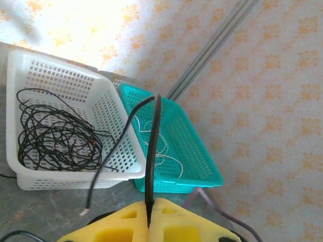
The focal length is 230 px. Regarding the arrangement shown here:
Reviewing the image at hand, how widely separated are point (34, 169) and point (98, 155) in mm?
160

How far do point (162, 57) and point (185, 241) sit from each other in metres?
0.75

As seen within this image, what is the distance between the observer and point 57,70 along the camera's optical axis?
57.6 cm

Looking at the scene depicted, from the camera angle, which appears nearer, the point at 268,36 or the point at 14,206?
the point at 14,206

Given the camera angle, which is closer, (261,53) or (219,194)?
(261,53)

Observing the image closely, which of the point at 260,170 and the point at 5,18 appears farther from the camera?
the point at 260,170

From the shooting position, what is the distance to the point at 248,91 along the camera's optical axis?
753 millimetres

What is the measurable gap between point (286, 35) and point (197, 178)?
49.5 centimetres

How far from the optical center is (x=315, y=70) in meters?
0.64

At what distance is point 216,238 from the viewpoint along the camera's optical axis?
2.43 inches

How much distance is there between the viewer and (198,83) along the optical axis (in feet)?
2.89

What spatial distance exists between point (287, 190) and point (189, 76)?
498 mm

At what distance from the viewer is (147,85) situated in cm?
85.2

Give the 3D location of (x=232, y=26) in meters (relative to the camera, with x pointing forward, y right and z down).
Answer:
(0.782, 0.238, -0.315)

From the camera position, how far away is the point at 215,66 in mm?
838

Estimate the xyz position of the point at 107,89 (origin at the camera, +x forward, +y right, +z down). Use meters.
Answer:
(0.640, -0.153, -0.087)

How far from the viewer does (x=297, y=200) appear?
63.7cm
